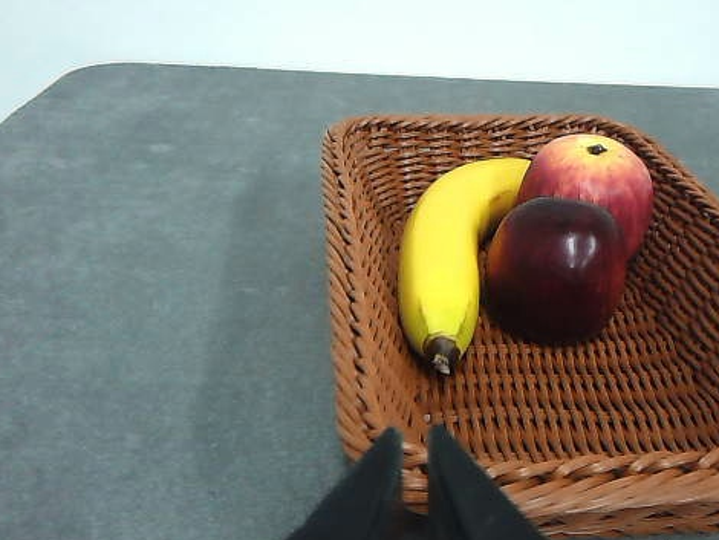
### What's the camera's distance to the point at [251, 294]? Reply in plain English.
The point at [251, 294] sits about 36.8 centimeters away.

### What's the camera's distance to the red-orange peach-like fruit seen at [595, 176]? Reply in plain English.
The red-orange peach-like fruit seen at [595, 176] sits about 33.1 centimeters away.

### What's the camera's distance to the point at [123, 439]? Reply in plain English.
The point at [123, 439] sits about 28.0 centimeters away.

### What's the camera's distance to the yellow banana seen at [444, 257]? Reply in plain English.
The yellow banana seen at [444, 257] sits about 31.2 centimeters away.

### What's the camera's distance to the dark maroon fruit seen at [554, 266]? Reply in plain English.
The dark maroon fruit seen at [554, 266] sits about 29.0 centimeters away.

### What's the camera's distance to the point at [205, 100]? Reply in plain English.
The point at [205, 100] sits about 62.4 centimeters away.

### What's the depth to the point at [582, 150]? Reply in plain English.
Depth: 34.6 centimeters.

